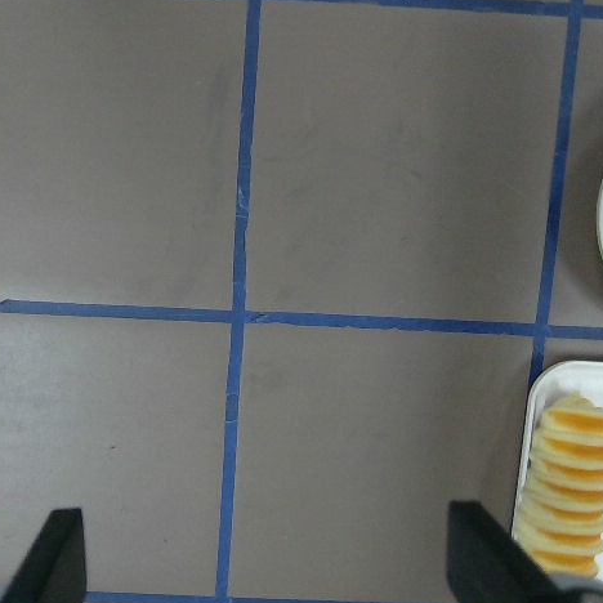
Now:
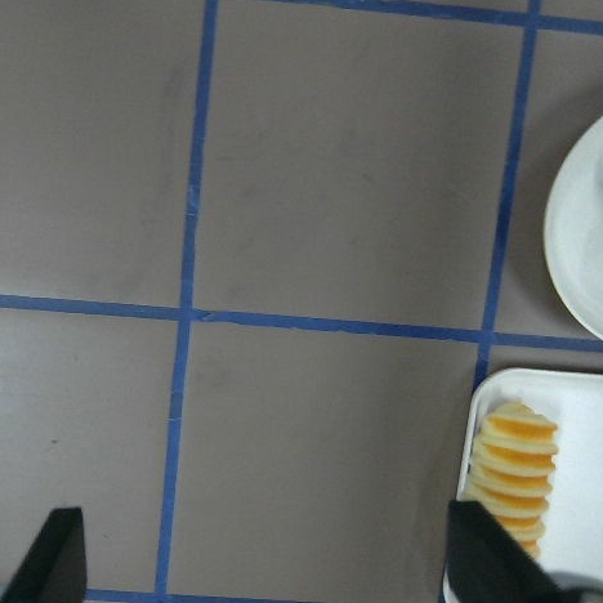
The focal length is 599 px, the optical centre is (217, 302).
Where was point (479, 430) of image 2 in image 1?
[538, 424]
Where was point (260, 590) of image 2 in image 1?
[320, 591]
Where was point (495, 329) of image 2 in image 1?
[550, 322]
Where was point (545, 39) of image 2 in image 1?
[590, 28]
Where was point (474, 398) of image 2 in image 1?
[532, 392]
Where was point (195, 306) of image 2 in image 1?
[247, 307]
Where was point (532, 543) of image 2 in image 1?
[596, 537]
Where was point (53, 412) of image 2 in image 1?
[110, 418]
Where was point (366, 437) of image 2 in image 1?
[422, 434]
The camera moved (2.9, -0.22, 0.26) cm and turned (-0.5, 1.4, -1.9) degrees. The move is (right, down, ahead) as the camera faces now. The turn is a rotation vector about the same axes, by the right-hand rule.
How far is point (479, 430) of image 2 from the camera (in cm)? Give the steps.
In image 1: (538, 424)
Lens distortion: small
Without the rotation = (538, 424) rotated by (0.5, -1.4, 1.9) degrees = (515, 427)
Shift in x = 515 - 479 = 36 px
Pixels from centre = 515 - 217 = 298 px
Depth = (focal length × move right - pixels from centre × move ahead) / shift = (599 × 2.9 - 298 × 0.26) / 36 = (1737.1 - 77.48) / 36 = 1659.62 / 36 = 46.1 cm
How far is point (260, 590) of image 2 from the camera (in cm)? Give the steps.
In image 1: (320, 591)
Lens distortion: small
Without the rotation = (320, 591) rotated by (0.5, -1.4, 1.9) degrees = (295, 587)
Shift in x = 295 - 260 = 35 px
Pixels from centre = 295 - 217 = 78 px
Depth = (focal length × move right - pixels from centre × move ahead) / shift = (599 × 2.9 - 78 × 0.26) / 35 = (1737.1 - 20.28) / 35 = 1716.82 / 35 = 49.1 cm
